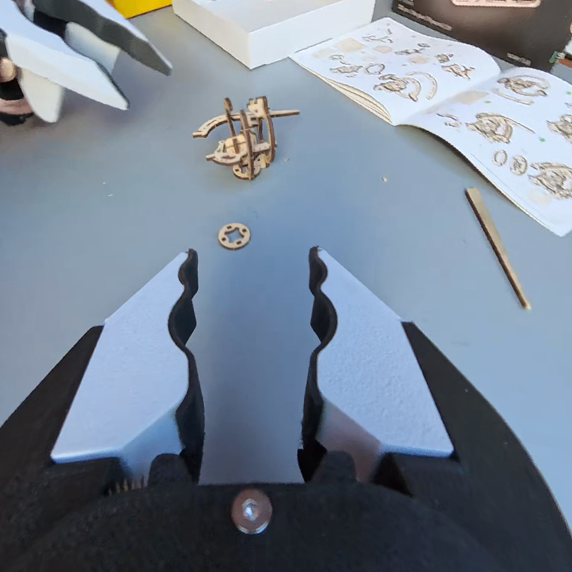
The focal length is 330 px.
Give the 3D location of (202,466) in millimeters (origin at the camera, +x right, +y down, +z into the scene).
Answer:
(-40, 85, 156)

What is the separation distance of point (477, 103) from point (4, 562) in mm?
368

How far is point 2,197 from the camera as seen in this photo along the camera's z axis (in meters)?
0.242

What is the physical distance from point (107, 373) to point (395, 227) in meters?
0.207

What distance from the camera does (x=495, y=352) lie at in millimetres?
191

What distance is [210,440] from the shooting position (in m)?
0.162

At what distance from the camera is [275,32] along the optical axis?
1.076 feet

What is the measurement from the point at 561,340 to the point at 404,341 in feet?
0.524

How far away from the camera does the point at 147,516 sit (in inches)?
1.91

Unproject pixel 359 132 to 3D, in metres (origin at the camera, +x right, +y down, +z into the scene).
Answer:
(0.061, -0.132, 0.289)

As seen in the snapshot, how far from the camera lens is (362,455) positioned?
0.223 feet

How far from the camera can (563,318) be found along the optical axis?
20.3 cm

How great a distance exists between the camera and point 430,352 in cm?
8.7

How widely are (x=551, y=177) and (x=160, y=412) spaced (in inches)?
12.04

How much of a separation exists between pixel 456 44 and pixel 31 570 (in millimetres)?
466

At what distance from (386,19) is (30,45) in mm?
384

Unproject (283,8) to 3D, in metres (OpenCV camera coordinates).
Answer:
(-0.005, -0.355, 0.419)

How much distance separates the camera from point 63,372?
7.4 centimetres
